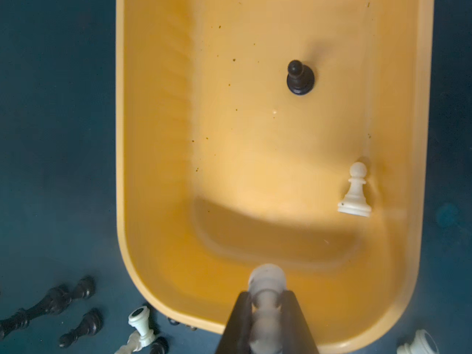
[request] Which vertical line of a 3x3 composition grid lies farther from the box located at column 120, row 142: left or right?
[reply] right
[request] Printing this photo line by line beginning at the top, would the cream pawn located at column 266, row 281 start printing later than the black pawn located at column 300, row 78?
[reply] yes
